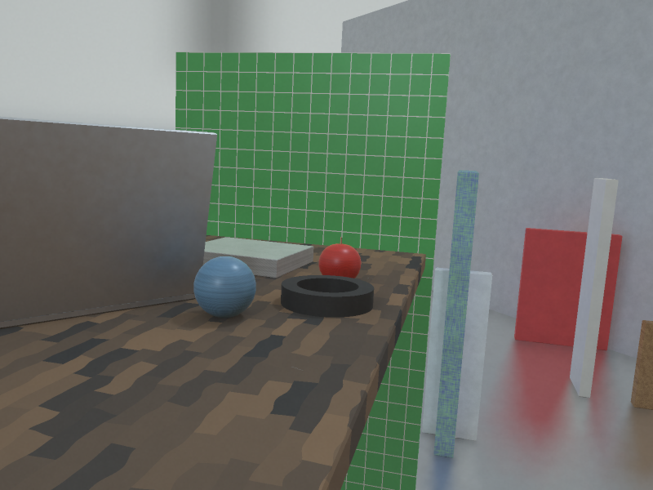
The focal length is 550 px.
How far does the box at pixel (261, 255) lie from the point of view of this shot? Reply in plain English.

About 83.5 cm from the camera.

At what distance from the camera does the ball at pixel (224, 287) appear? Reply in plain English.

The ball at pixel (224, 287) sits about 57.0 cm away.

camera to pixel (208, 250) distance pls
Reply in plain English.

85.5 cm, roughly.

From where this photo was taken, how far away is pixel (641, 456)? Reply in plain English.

It's roughly 217.1 cm from the lens.

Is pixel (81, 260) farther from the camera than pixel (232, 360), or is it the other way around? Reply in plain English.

The farther one is pixel (81, 260).

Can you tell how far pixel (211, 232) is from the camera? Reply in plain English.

Pixel (211, 232) sits about 134.6 cm away.

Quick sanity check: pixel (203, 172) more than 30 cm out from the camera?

yes

